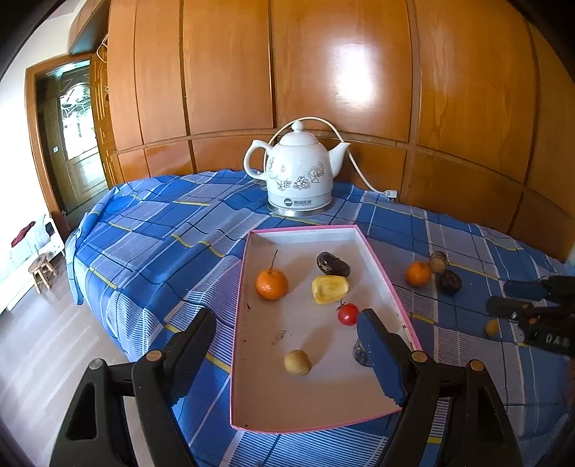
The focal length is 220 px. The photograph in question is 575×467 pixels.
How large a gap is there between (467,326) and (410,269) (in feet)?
0.423

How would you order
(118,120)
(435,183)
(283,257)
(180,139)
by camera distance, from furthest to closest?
1. (118,120)
2. (180,139)
3. (435,183)
4. (283,257)

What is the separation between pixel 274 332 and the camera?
9.63 inches

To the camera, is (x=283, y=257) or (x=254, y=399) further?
(x=283, y=257)

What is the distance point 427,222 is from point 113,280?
2.254ft

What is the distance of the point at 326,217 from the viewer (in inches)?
18.23

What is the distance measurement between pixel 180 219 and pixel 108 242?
0.215 m

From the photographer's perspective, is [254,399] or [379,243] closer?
[254,399]

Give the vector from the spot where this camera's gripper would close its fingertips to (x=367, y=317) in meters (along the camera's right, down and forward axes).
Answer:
(0.041, -0.002, -0.030)

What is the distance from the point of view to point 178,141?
29.87 inches

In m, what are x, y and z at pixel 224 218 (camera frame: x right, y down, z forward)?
(-0.135, -0.069, 0.464)

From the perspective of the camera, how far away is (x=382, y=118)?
447mm

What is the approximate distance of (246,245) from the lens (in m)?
0.338

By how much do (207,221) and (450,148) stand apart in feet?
2.040

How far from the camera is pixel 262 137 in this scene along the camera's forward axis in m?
0.625

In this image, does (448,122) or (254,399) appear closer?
(254,399)

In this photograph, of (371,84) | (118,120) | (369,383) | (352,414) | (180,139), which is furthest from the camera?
(118,120)

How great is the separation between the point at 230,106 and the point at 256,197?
14.06 inches

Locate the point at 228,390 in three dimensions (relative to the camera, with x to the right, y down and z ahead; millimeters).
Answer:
(-61, 148, 194)

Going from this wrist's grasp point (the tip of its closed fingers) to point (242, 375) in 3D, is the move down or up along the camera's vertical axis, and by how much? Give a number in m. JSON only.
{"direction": "down", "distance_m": 0.093}

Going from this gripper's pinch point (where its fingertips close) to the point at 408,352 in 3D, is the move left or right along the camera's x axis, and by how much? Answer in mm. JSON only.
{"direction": "right", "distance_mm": 50}

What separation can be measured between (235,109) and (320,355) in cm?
71.4

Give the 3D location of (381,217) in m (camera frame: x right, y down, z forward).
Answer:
(0.214, -0.075, 0.459)

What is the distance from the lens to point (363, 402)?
6.68 inches

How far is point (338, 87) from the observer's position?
44.4 centimetres

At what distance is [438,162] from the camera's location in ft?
1.446

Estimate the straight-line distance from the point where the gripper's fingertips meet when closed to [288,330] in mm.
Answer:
130
